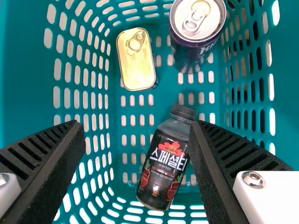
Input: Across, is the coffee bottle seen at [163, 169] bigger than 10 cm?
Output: No.
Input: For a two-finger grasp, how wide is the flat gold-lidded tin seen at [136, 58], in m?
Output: Roughly 0.056 m.
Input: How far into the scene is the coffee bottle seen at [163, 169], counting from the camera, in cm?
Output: Roughly 26.6 cm.
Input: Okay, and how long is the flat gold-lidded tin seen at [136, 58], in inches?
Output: Roughly 4.0 in.
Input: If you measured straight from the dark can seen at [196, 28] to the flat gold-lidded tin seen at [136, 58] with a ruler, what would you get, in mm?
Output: Roughly 133 mm.
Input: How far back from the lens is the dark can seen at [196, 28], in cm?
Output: Roughly 18.1 cm.
